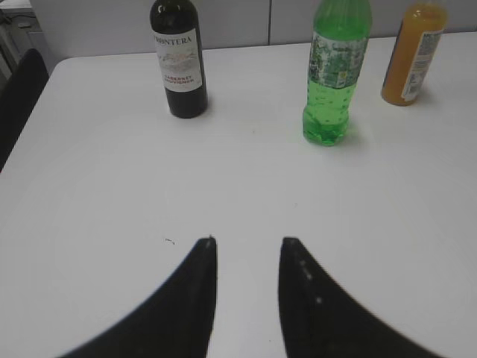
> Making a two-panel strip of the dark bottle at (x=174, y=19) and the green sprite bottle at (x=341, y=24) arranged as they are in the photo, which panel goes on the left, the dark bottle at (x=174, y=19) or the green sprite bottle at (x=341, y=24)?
the dark bottle
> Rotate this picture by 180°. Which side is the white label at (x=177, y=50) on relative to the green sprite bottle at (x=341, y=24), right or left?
right
